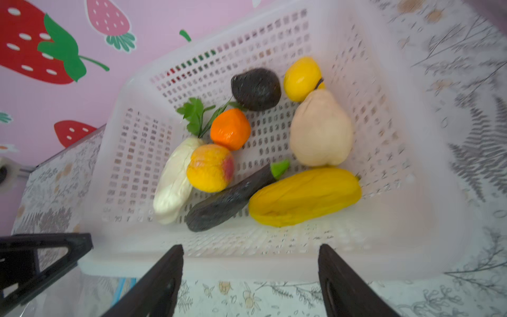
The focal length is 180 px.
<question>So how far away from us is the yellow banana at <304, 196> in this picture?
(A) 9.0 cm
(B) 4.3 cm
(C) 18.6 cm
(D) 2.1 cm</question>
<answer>(C) 18.6 cm</answer>
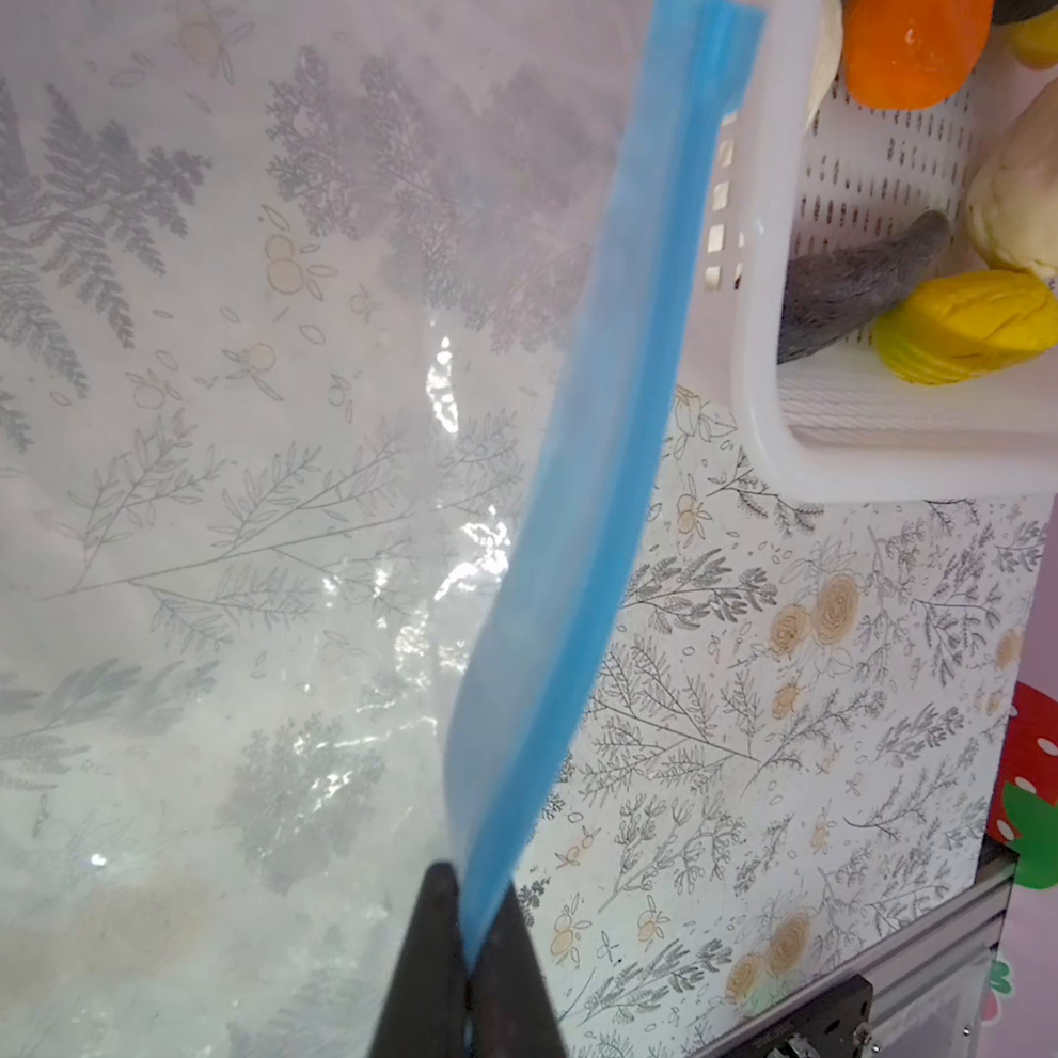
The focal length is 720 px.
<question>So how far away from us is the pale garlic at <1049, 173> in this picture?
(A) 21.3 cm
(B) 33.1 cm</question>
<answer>(B) 33.1 cm</answer>
